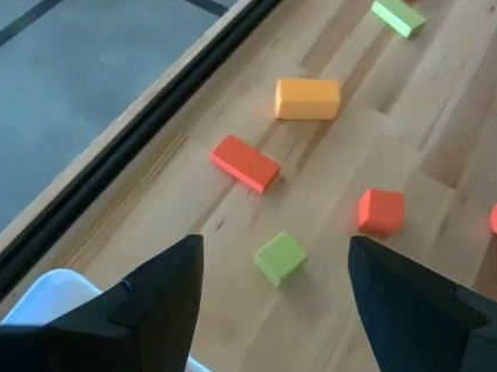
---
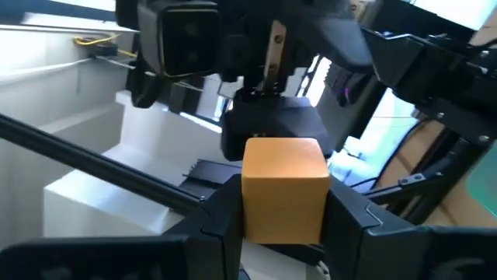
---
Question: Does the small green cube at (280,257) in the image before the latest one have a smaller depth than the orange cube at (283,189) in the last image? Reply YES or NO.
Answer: NO

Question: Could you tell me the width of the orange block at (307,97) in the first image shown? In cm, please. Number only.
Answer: 4.1

